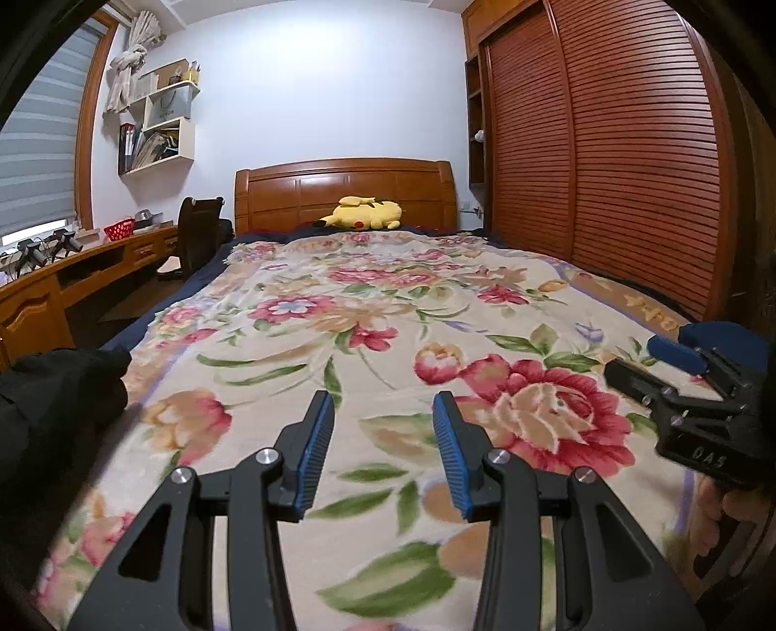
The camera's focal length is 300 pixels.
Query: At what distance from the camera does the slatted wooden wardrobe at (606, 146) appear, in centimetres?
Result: It's about 69.3cm away.
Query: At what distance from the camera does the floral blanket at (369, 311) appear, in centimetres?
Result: It's about 66.5cm away.
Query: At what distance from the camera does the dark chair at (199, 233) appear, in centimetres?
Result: It's about 113.7cm away.
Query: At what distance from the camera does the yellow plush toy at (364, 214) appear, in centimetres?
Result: It's about 160.7cm away.
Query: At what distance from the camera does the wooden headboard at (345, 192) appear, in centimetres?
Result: It's about 175.5cm away.
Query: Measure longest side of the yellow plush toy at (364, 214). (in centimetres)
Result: 39.9cm, roughly.
